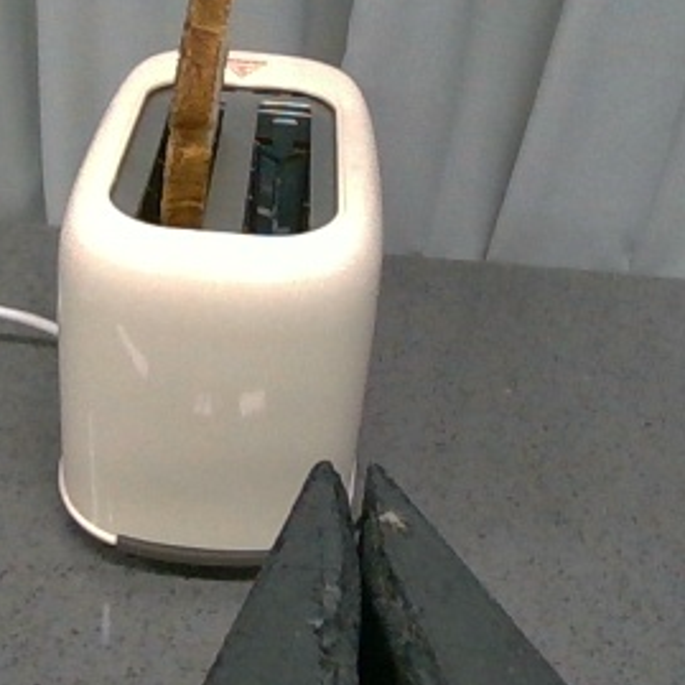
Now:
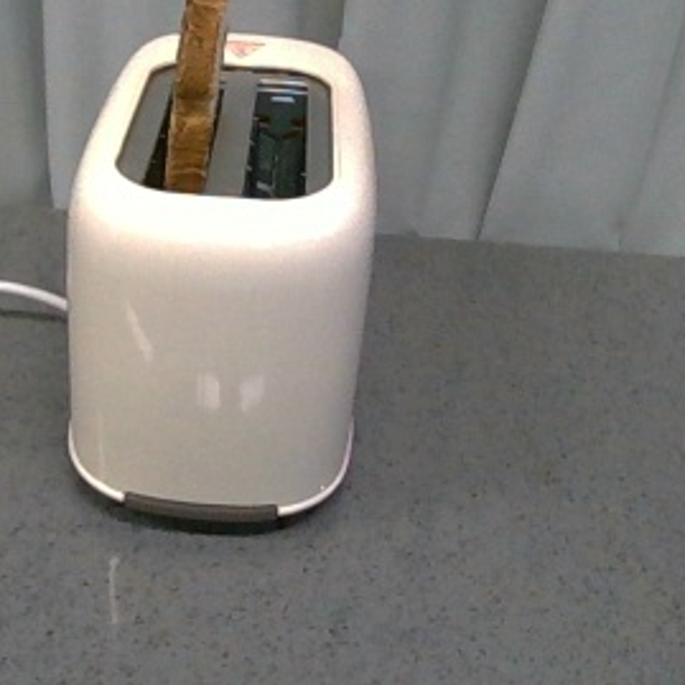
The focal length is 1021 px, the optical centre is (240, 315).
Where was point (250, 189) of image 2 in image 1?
[251, 217]
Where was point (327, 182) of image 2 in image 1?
[331, 215]
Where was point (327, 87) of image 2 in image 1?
[331, 110]
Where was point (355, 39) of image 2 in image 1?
[360, 54]
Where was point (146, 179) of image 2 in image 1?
[141, 210]
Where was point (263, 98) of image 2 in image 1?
[265, 119]
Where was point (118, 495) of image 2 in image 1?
[110, 538]
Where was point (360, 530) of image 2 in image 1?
hidden
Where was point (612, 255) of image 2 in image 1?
[622, 278]
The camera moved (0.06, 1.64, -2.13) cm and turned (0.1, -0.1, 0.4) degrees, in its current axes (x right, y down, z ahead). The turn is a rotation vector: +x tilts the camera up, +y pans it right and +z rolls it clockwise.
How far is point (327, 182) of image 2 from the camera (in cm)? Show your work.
In image 1: (331, 215)
Lens distortion: small
Without the rotation = (331, 215) rotated by (-0.1, 0.1, -0.4) degrees = (332, 216)
Disparity in y = 216 − 182 = 34 px
Pixels from centre = 216 − 315 = -99 px
Depth = (focal length × move down − pixels from centre × move ahead) ÷ disparity = (1021 × 1.64 − (-99) × (-2.13)) ÷ 34 = (1674.44 − 210.87) ÷ 34 = 1463.57 ÷ 34 = 43.0 cm
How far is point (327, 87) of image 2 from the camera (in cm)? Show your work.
In image 1: (331, 110)
Lens distortion: small
Without the rotation = (331, 110) rotated by (-0.1, 0.1, -0.4) degrees = (331, 111)
Disparity in y = 111 − 87 = 24 px
Pixels from centre = 111 − 315 = -204 px
Depth = (focal length × move down − pixels from centre × move ahead) ÷ disparity = (1021 × 1.64 − (-204) × (-2.13)) ÷ 24 = (1674.44 − 434.52) ÷ 24 = 1239.92 ÷ 24 = 51.7 cm
